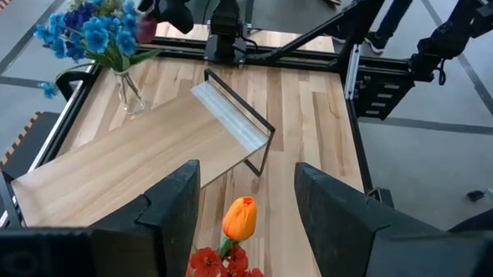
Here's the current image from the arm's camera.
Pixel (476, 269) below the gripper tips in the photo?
Yes.
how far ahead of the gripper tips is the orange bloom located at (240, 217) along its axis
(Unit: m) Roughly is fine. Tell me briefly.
0.12 m more.
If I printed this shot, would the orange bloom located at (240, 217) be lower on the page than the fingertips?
Yes.
